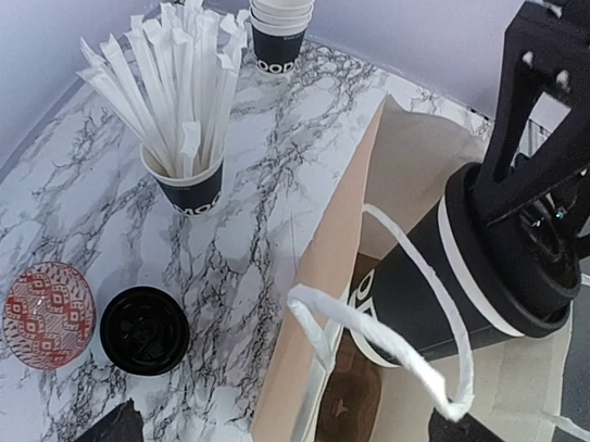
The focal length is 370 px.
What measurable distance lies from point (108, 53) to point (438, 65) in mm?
576

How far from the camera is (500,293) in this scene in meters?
0.12

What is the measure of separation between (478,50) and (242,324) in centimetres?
58.6

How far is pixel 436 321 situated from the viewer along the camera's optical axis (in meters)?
0.15

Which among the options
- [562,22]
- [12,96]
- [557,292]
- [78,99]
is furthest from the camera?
[78,99]

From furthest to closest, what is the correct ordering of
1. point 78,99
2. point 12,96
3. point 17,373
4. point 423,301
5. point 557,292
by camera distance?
point 78,99 → point 12,96 → point 17,373 → point 423,301 → point 557,292

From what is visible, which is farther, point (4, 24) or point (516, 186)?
point (4, 24)

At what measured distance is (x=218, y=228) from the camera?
434 millimetres

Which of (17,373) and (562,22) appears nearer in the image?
(562,22)

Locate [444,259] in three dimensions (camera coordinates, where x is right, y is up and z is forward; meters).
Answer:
(0.061, -0.015, 0.142)

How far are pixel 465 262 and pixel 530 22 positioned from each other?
0.10 meters

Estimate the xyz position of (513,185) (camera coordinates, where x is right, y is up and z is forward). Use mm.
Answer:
(80, 14, 119)

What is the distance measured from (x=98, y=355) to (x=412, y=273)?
35.4 centimetres

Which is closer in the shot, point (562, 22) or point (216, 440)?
point (562, 22)

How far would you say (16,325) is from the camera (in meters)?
0.31

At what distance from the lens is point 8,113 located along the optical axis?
0.42 m

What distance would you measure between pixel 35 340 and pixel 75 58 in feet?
1.50

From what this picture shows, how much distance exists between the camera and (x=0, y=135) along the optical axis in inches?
16.60

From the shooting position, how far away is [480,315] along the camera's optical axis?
0.13m

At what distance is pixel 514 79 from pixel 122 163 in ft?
1.53

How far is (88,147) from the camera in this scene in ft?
1.52

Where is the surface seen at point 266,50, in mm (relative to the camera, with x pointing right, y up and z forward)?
(-40, 250, 498)

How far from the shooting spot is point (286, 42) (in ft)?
1.58
